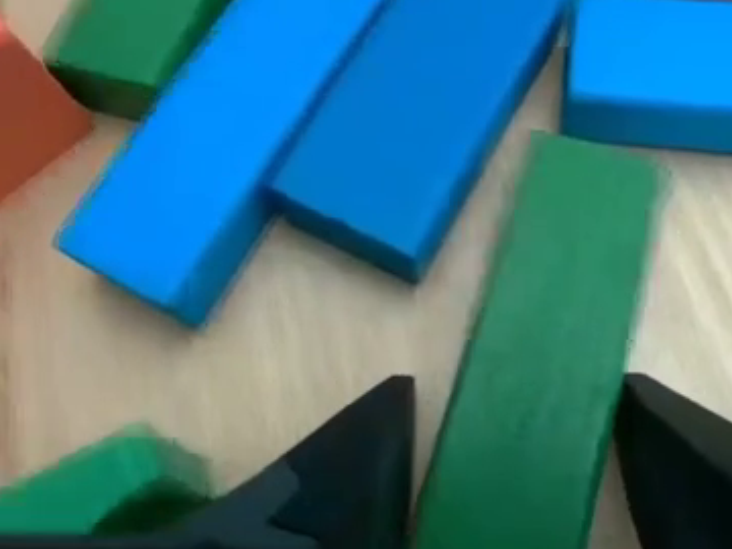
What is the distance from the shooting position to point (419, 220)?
0.367 feet

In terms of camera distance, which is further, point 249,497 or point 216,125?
point 216,125

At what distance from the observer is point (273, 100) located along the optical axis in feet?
0.41

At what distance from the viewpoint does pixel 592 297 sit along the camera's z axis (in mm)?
102

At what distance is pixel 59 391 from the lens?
0.410 ft

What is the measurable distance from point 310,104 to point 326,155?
12mm

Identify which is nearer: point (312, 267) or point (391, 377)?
point (391, 377)

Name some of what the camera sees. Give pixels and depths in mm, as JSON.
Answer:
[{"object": "long green block", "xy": [541, 364], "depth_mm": 100}]

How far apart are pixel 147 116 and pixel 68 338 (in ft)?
0.14

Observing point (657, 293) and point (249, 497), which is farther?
point (657, 293)

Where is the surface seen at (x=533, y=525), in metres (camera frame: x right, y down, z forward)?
(0.024, 0.036, 0.092)

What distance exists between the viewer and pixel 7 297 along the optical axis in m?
0.13

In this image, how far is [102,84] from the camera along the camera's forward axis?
0.439 ft

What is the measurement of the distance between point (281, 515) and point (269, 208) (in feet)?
0.24

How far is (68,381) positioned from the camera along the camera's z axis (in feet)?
0.41

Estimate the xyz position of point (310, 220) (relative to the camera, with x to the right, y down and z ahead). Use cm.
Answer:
(-0.9, -1.0, 12.1)

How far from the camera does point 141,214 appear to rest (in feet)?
0.40

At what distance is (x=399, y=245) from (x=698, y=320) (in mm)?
55
